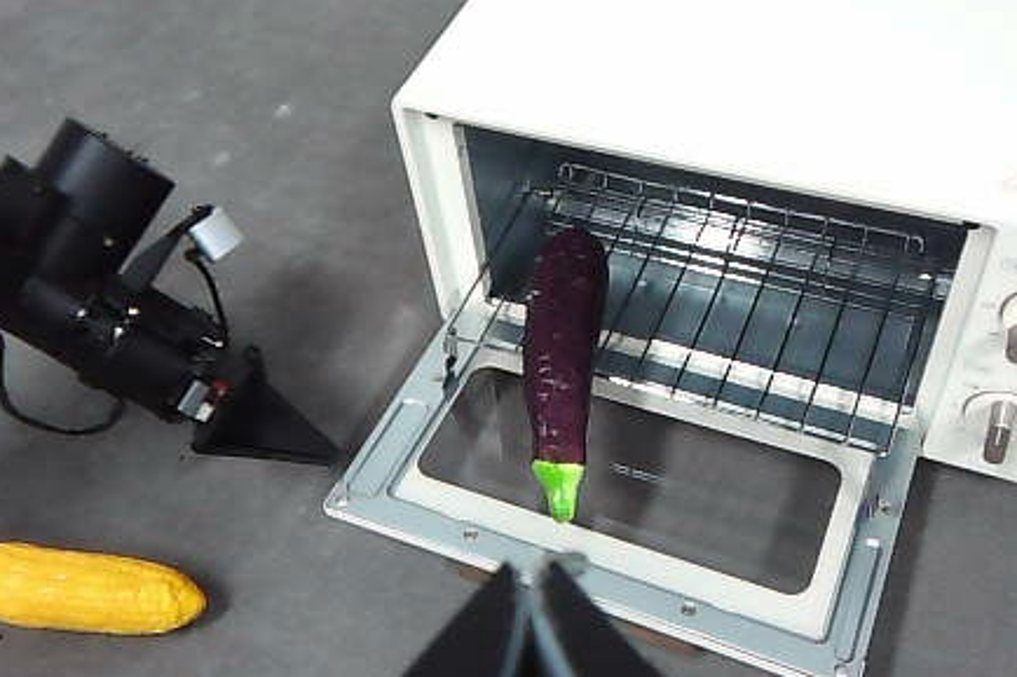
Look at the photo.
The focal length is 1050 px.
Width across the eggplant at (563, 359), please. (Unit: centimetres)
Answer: 3.6
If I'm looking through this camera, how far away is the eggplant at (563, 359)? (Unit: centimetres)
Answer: 55.7
